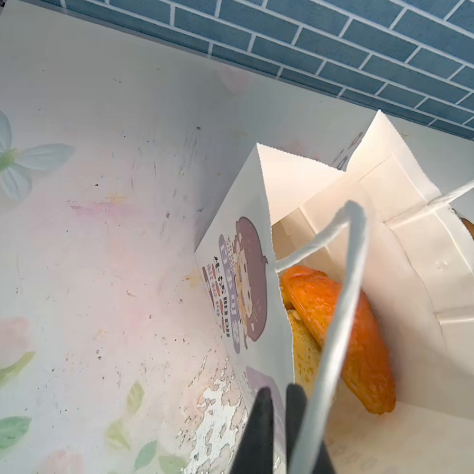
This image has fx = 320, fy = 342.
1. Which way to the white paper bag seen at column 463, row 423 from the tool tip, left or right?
Right
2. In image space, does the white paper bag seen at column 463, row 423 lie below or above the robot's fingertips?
Below
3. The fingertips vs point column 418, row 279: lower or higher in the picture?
Lower
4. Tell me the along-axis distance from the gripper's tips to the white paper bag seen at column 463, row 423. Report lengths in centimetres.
7.1 centimetres
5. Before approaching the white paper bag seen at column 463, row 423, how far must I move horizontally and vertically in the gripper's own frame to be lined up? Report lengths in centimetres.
Right: 12.6 centimetres, down: 12.6 centimetres
